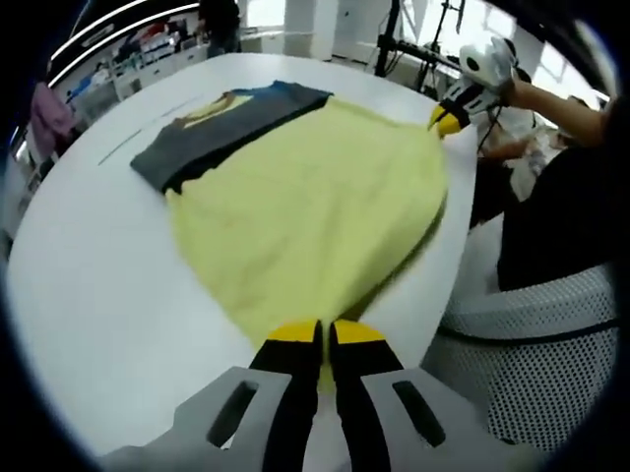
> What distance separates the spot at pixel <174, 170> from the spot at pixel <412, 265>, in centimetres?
26.4 cm.
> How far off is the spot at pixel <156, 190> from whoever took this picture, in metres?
0.180 m.
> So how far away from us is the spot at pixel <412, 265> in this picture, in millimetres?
169 mm.
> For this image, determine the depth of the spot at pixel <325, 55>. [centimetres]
321.2 cm.
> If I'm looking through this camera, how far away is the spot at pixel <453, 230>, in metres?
0.196 m.
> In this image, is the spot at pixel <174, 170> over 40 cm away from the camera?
Nope.
